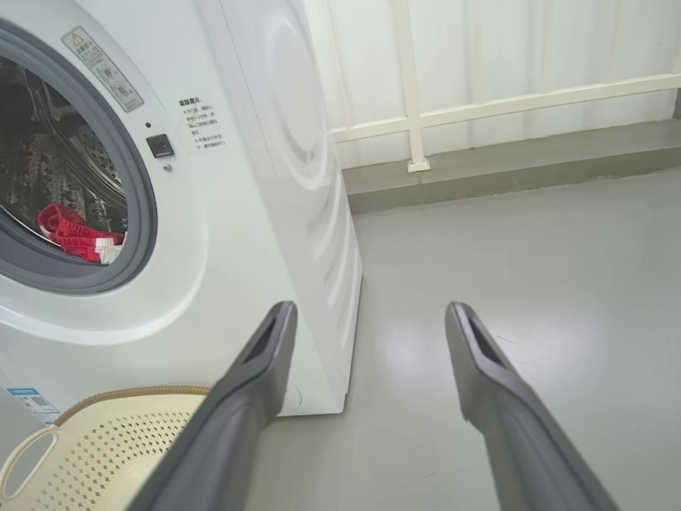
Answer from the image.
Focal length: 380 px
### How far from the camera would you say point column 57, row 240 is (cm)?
56.9

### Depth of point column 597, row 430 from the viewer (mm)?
492

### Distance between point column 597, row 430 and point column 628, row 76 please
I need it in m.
1.203

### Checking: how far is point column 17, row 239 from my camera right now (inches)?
22.1

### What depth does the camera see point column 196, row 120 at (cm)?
36.5

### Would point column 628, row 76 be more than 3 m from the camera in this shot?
No.

